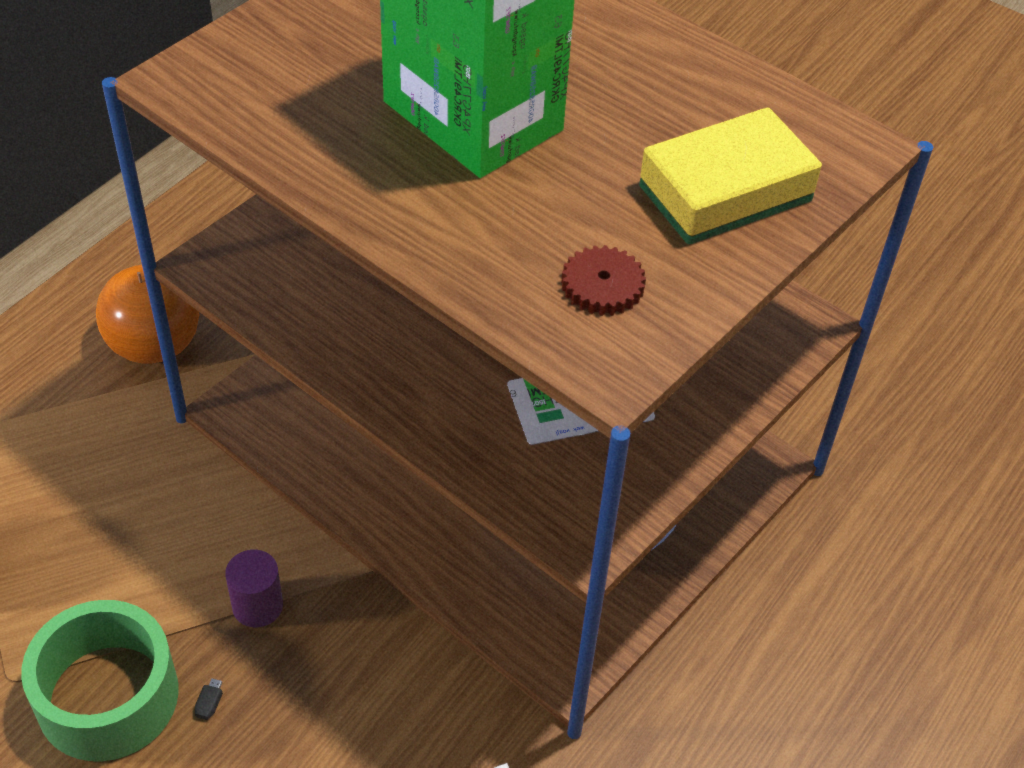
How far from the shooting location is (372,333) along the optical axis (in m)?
1.00

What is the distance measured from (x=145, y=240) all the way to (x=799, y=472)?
0.52 meters

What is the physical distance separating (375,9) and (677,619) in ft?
1.54

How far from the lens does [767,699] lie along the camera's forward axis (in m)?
1.03

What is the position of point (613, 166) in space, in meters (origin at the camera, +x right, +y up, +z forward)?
(0.060, 0.128, 0.878)

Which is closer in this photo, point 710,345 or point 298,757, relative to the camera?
point 710,345

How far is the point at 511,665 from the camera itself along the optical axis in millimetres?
1028

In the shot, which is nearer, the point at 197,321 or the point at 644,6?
the point at 644,6

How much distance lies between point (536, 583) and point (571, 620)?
0.04m

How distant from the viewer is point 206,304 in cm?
101.3

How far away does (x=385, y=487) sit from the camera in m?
1.12

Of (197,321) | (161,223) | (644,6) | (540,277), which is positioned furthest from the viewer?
(161,223)

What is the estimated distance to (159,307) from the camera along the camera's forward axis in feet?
3.48

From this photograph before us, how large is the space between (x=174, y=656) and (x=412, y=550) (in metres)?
0.18

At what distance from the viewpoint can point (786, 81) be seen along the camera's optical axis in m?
0.93

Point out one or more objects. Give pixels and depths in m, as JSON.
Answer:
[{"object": "sponge", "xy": [729, 175], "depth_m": 0.833}]

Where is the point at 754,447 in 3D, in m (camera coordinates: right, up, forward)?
(0.189, -0.049, 1.157)

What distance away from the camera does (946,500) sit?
1146 millimetres
